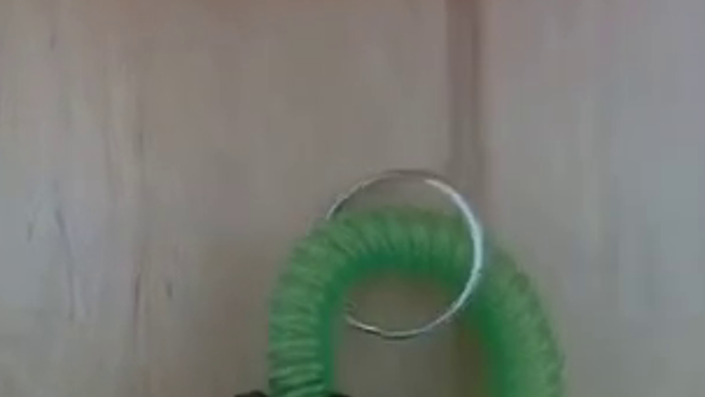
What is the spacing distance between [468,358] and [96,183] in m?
0.064

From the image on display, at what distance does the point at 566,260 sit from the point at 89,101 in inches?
3.06

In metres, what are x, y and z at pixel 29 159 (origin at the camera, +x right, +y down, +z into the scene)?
(-0.050, -0.006, 0.112)

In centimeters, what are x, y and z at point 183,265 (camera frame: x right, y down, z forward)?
(-2.6, 1.0, 11.4)

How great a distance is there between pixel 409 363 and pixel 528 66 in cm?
4.9

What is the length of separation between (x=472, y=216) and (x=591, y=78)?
0.028m

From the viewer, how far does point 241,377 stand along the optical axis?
114 millimetres

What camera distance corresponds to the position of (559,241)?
12.4 centimetres

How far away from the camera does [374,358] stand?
4.63 inches

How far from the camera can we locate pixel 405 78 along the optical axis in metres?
0.122

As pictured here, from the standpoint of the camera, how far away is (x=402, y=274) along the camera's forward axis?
118 mm

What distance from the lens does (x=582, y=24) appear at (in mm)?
128

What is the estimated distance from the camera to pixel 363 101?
12.1cm

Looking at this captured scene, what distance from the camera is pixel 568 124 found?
126 millimetres
